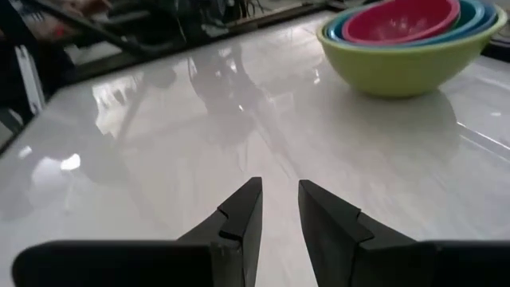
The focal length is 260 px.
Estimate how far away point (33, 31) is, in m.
0.552
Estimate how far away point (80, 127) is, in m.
0.398
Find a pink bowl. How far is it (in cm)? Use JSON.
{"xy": [401, 21], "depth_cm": 34.3}
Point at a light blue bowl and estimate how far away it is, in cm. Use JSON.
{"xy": [470, 22], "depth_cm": 24.2}
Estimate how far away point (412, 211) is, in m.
0.184
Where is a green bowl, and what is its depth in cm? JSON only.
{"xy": [390, 72], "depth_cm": 25.9}
